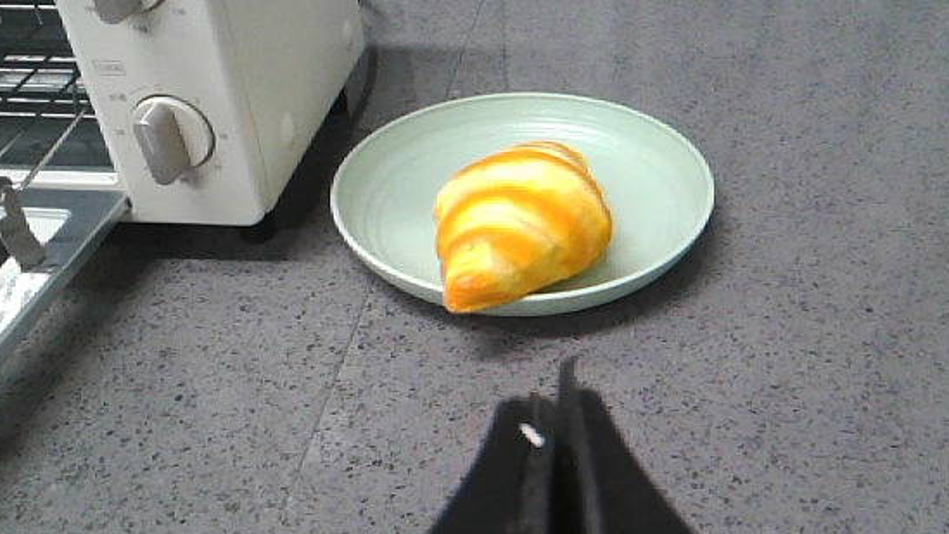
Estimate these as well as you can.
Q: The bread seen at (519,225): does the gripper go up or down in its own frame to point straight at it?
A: down
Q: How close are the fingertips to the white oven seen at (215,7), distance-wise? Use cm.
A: 29.3
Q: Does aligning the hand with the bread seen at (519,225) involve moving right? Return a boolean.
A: false
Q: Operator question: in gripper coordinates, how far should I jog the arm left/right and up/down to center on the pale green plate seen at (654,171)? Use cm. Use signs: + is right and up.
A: (6.0, -6.6)
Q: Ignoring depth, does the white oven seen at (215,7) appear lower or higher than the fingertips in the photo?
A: higher
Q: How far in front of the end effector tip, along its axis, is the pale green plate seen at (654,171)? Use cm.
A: 35.8
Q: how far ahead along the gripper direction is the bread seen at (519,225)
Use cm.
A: 23.7
